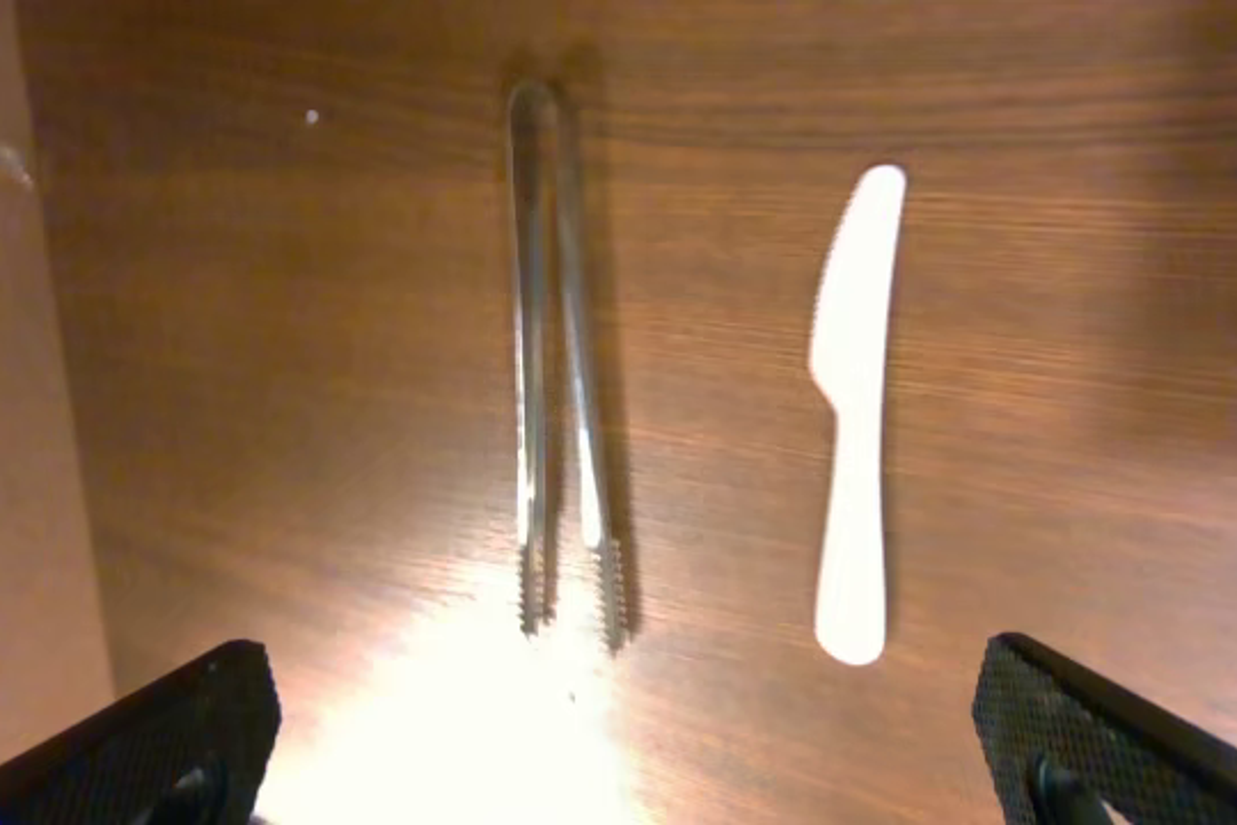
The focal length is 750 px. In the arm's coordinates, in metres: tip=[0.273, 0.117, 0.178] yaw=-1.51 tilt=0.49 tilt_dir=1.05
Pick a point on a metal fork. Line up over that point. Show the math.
Metal fork: pixel (534, 111)
Spot straight below the gripper: (846, 420)
Offset right in the picture: about -0.122 m
Offset up in the picture: about 0.111 m
Picture right, in the arm's axes = (cos(yaw), sin(yaw)) = (cos(-1.51), sin(-1.51)) = (0.061, -0.998)
Picture up, in the arm's axes = (-sin(yaw), cos(yaw)) = (0.998, 0.061)
Move = offset right * picture right + offset up * picture up = -0.122 * (0.061, -0.998) + 0.111 * (0.998, 0.061) = (0.103, 0.129) m
Goal = tip + move = (0.273, 0.117) + (0.103, 0.129) = (0.376, 0.246) m
Distance to move = sqrt(0.103^2 + 0.129^2) = 0.165 m
Lined up before the move (within 0.02 m)? 0.165 >= 0.02, so no
